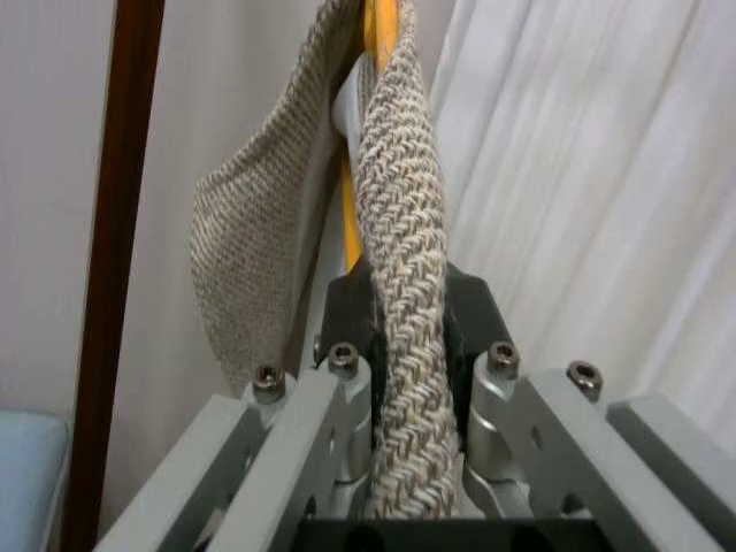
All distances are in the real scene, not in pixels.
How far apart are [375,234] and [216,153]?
1.655 ft

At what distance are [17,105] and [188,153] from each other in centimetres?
18.8

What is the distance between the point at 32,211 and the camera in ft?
1.585

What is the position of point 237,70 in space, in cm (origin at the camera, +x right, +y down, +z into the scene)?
(-18.0, -21.8, 52.9)

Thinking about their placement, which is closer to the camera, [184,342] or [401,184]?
[401,184]

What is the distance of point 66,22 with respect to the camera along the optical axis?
443 millimetres

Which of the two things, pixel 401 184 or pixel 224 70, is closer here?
pixel 401 184

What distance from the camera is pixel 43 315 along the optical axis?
0.522 m

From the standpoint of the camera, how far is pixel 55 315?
0.528m

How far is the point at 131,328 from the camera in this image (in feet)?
1.902

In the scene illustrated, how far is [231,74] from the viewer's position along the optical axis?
52.8cm

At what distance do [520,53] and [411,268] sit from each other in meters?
0.493

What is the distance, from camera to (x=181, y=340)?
0.613 metres

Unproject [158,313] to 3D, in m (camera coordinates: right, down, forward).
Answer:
(-0.326, 0.045, 0.588)

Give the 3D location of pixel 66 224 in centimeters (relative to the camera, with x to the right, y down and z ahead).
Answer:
(-40.6, -5.2, 50.3)

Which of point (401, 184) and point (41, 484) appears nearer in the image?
point (401, 184)

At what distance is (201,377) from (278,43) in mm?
432

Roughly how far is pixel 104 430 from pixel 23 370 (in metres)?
0.205

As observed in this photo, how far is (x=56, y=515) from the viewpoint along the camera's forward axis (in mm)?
452

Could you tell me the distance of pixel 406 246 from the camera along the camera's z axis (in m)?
0.111

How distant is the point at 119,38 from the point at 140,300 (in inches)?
12.73
